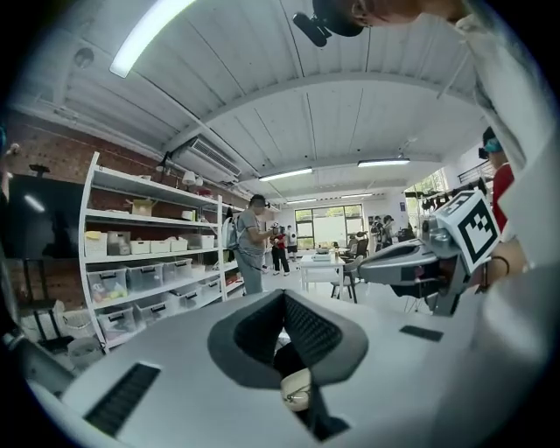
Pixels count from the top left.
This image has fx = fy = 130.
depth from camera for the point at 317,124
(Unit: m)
1.77 m or so.
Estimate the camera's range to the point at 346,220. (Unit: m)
Depth: 4.53 m.
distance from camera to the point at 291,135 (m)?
Around 2.02 m.
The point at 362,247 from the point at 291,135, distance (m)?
Somewhere around 2.56 m.
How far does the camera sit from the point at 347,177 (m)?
Roughly 3.67 m from the viewpoint.
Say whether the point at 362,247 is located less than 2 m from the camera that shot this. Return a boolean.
false
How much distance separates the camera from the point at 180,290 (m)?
About 1.49 m from the camera.
